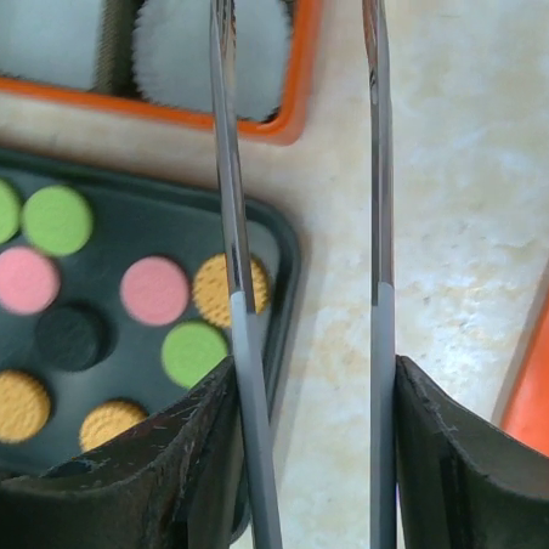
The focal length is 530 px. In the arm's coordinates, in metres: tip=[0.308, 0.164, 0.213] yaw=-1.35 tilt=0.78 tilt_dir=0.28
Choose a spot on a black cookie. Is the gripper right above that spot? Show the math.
Black cookie: at (71, 334)
Spot straight below the gripper: (342, 300)
Offset right in the picture ~ -0.182 m
Offset up in the picture ~ -0.026 m
Picture right, in the arm's axes = (cos(yaw), sin(yaw)) = (cos(-1.35), sin(-1.35)) = (0.219, -0.976)
Picture up, in the arm's axes = (-sin(yaw), cos(yaw)) = (0.976, 0.219)
Move = offset right * picture right + offset up * picture up = -0.182 * (0.219, -0.976) + (-0.026) * (0.976, 0.219) = (-0.065, 0.172) m
Goal = tip + move = (0.308, 0.164) + (-0.065, 0.172) = (0.243, 0.336) m
Distance to move = sqrt((-0.065)**2 + 0.172**2) = 0.184 m
Lined up (within 0.02 m)? 0.184 >= 0.02, so no
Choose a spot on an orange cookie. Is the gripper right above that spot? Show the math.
Orange cookie: at (13, 401)
Spot straight below the gripper: (342, 300)
Offset right in the picture ~ -0.224 m
Offset up in the picture ~ -0.073 m
Picture right, in the arm's axes = (cos(yaw), sin(yaw)) = (cos(-1.35), sin(-1.35)) = (0.219, -0.976)
Picture up, in the arm's axes = (-sin(yaw), cos(yaw)) = (0.976, 0.219)
Move = offset right * picture right + offset up * picture up = -0.224 * (0.219, -0.976) + (-0.073) * (0.976, 0.219) = (-0.120, 0.203) m
Goal = tip + move = (0.308, 0.164) + (-0.120, 0.203) = (0.188, 0.367) m
Distance to move = sqrt((-0.120)**2 + 0.203**2) = 0.236 m
Lined up (within 0.02 m)? 0.236 >= 0.02, so no
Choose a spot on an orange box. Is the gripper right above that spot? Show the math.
Orange box: at (282, 130)
Spot straight below the gripper: (342, 300)
Offset right in the picture ~ -0.032 m
Offset up in the picture ~ 0.096 m
Picture right, in the arm's axes = (cos(yaw), sin(yaw)) = (cos(-1.35), sin(-1.35)) = (0.219, -0.976)
Picture up, in the arm's axes = (-sin(yaw), cos(yaw)) = (0.976, 0.219)
Move = offset right * picture right + offset up * picture up = -0.032 * (0.219, -0.976) + 0.096 * (0.976, 0.219) = (0.087, 0.052) m
Goal = tip + move = (0.308, 0.164) + (0.087, 0.052) = (0.395, 0.216) m
Distance to move = sqrt(0.087**2 + 0.052**2) = 0.101 m
Lined up (within 0.02 m)? 0.101 >= 0.02, so no
